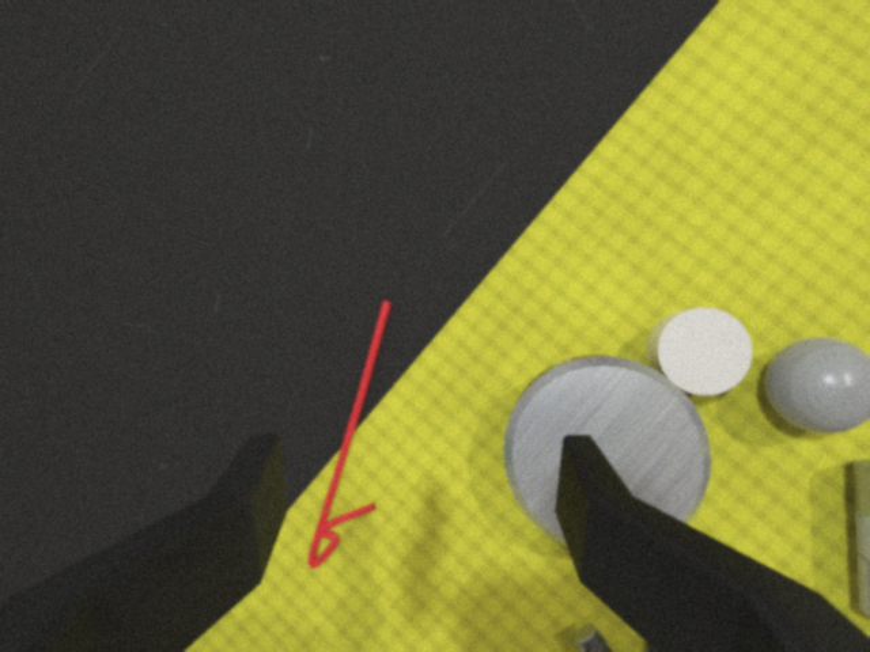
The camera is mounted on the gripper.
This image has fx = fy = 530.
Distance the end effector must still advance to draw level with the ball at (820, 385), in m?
0.078 m.

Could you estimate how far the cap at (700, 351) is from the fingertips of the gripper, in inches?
6.2 in.

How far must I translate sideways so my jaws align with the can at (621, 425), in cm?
Right by 8.3 cm.

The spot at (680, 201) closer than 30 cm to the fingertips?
Yes.

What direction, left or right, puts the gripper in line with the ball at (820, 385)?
Right.

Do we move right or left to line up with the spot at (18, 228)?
Left.

